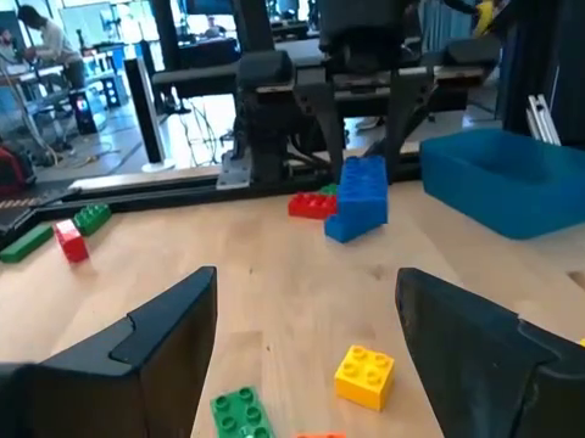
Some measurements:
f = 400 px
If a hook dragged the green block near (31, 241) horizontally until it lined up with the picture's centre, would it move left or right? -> Right
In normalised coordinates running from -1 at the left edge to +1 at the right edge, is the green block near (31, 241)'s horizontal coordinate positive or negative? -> Negative
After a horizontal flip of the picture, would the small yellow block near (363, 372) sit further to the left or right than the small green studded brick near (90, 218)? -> Left
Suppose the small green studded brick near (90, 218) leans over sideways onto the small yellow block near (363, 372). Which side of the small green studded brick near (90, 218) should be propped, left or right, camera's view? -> Right
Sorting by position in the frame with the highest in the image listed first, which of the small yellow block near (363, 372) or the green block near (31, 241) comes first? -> The green block
